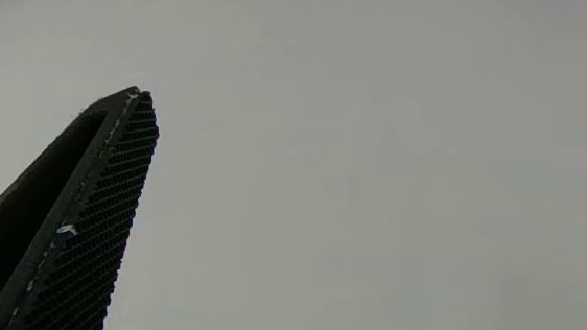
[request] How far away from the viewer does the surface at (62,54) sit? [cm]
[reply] 41.7
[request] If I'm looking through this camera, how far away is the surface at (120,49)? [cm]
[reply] 41.6
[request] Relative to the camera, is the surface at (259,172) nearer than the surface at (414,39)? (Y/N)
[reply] Y.
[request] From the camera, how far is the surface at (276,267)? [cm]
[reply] 27.9
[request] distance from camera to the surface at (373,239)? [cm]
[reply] 28.6
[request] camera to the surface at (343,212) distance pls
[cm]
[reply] 29.9
